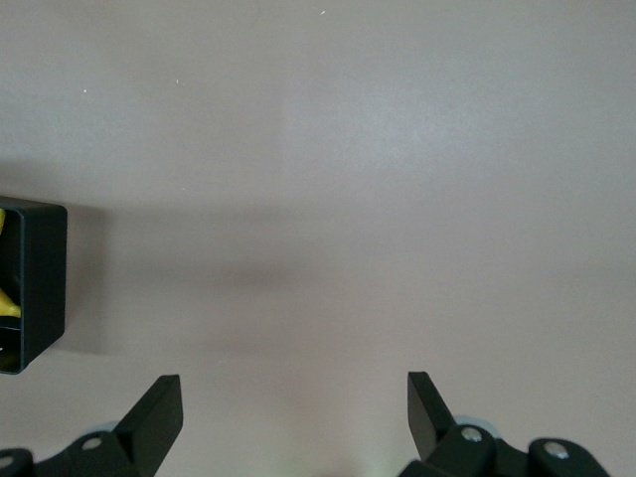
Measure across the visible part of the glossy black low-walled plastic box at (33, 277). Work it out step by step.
Physical span: about 22.7 cm
Endpoints: (33, 202), (33, 359)
Apparent span = 359 - 202 = 157 px
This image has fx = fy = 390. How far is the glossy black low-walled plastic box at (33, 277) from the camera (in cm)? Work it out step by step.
Distance = focal length * physical span / apparent span = 390 * 22.7 / 157 = 56.4 cm
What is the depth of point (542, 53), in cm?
53.8
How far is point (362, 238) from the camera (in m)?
0.596
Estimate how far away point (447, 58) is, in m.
0.543
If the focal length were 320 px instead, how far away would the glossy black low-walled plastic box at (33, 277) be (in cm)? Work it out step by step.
Distance = focal length * physical span / apparent span = 320 * 22.7 / 157 = 46.3 cm
